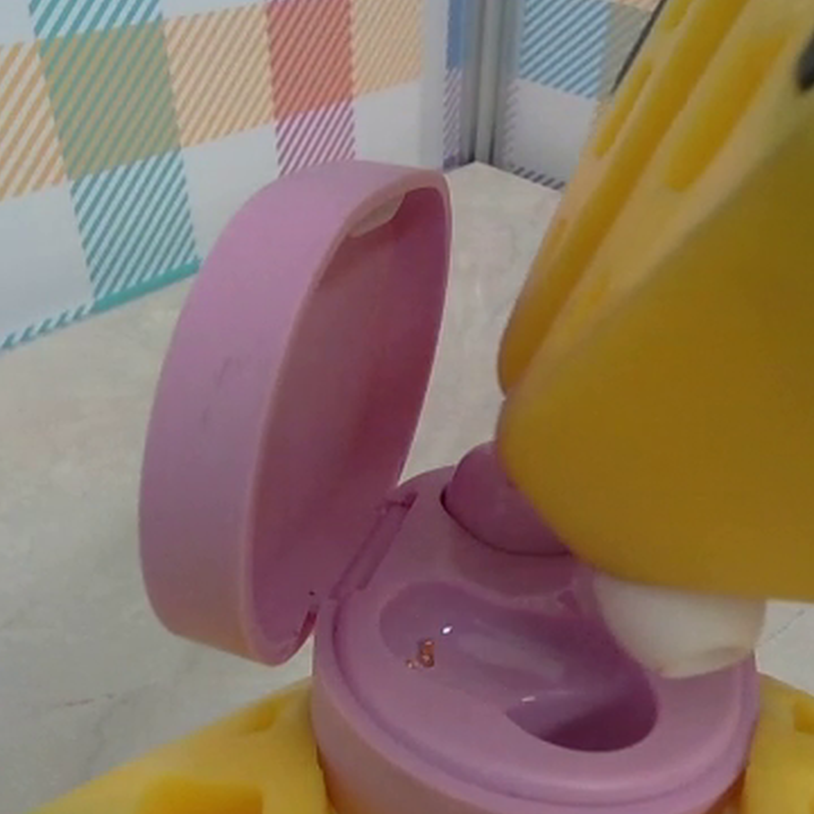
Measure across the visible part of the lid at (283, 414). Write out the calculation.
Real size ~ 4.0 cm
Endpoints: (222, 648), (351, 163)
Size in pixels = sqrt((351 - 222)**2 + (648 - 163)**2) = 502 px
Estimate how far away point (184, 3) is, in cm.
58.9
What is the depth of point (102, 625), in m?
0.387
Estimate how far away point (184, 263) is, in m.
0.671
